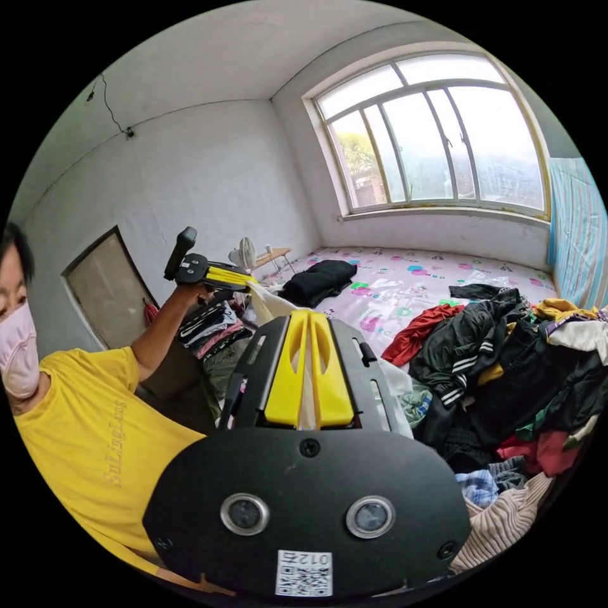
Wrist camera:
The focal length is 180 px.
Tell me how far into the scene the spot at pixel (362, 254) sits, measured from the camera.
[A] 1.1 meters
[B] 1.9 meters
B
Which object has the greater depth, the spot at pixel (182, 170) or the spot at pixel (169, 413)?
[A] the spot at pixel (182, 170)
[B] the spot at pixel (169, 413)
B
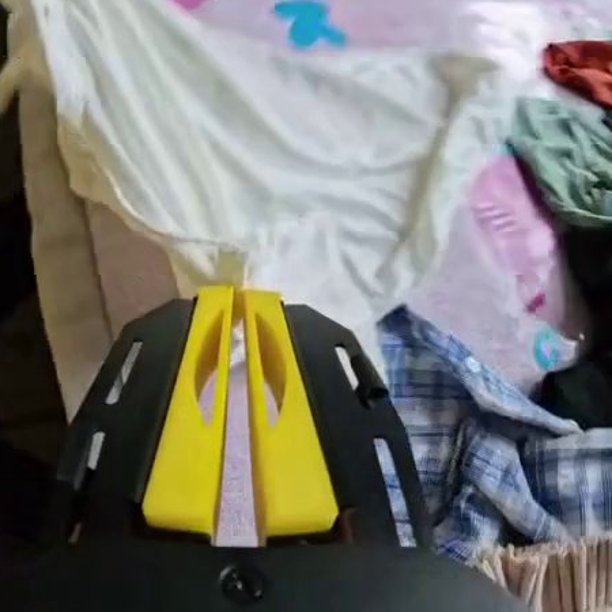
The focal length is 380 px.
Tell me how far into the scene the spot at pixel (507, 416) sits, measured from the camera.
[A] 0.3 meters
[B] 0.1 meters
[C] 0.2 meters
A
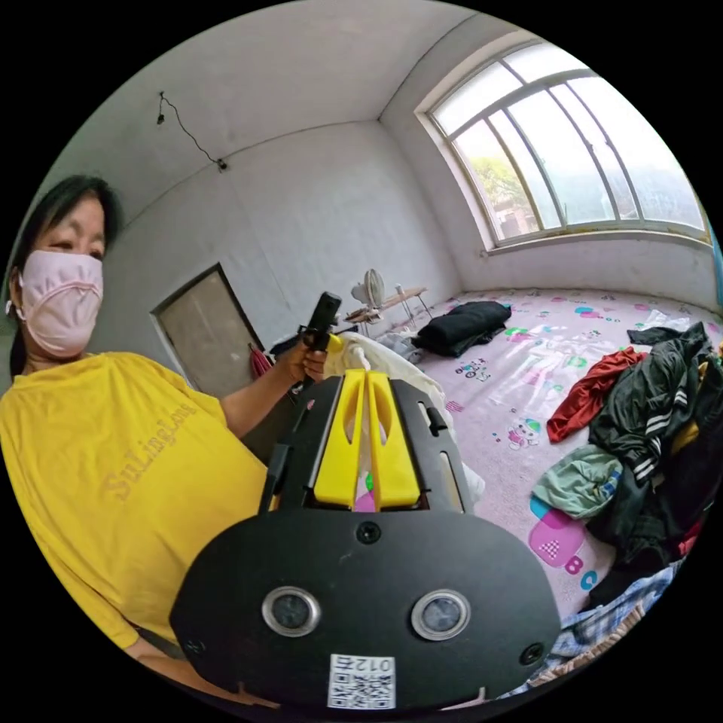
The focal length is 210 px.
Tell me how far into the scene the spot at pixel (428, 237) sits, measured from the camera.
[A] 3.3 meters
[B] 2.1 meters
B
